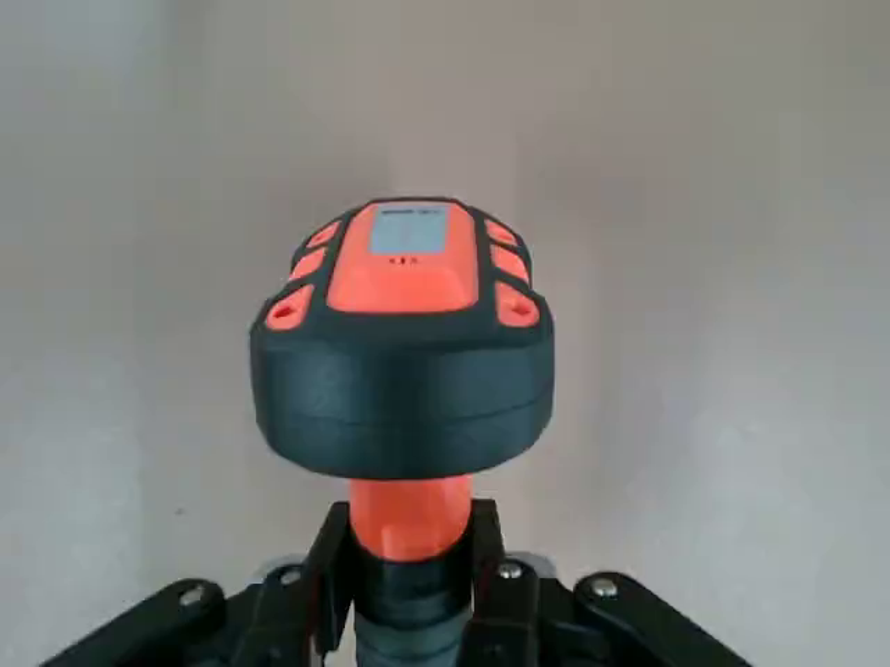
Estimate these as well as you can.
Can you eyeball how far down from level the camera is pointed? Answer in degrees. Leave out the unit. 85
